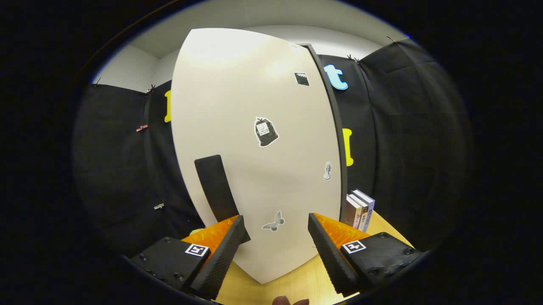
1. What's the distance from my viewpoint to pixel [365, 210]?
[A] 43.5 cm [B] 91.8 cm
A
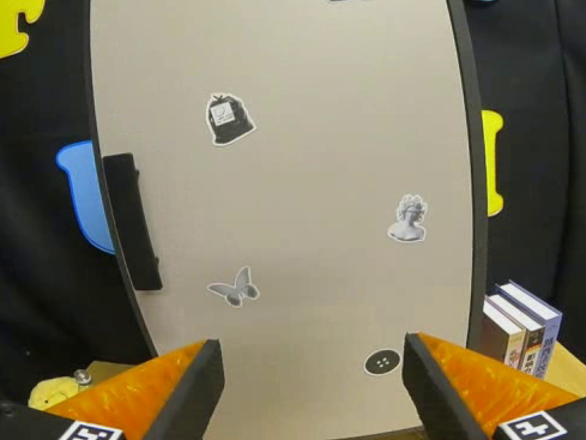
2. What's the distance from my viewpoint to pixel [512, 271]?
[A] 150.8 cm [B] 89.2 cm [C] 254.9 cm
B
